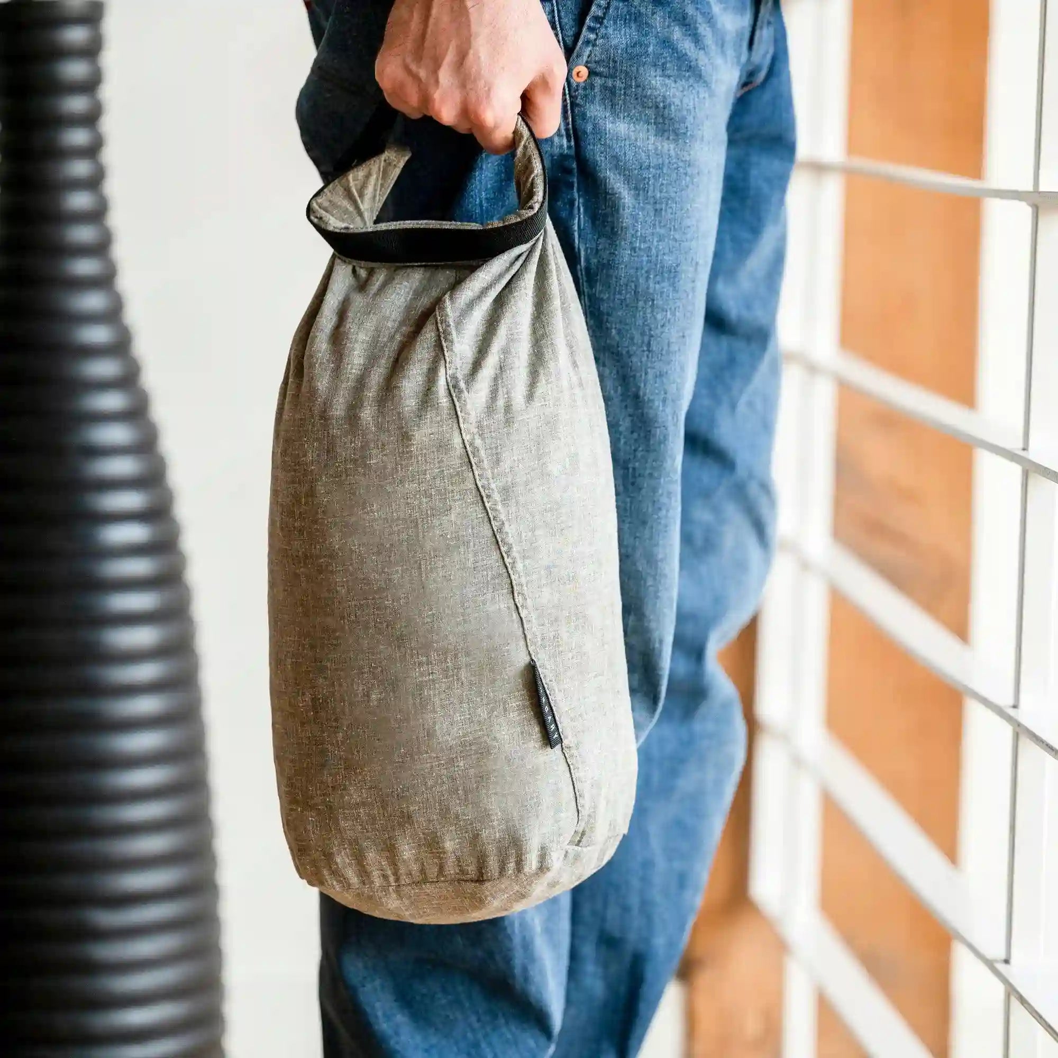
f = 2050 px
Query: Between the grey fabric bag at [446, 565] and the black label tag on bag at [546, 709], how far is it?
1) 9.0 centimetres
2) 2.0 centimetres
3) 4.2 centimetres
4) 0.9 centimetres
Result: 1)
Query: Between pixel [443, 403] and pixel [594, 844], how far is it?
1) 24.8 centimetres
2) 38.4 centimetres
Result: 1)
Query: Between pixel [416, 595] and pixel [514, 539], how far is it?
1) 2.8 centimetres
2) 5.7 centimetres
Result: 2)
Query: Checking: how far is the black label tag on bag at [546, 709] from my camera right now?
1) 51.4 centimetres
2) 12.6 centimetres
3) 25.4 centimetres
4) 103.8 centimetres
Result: 4)
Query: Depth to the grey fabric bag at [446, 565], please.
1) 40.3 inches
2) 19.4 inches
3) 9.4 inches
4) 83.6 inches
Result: 1)
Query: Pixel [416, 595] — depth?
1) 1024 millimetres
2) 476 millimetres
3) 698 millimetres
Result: 1)
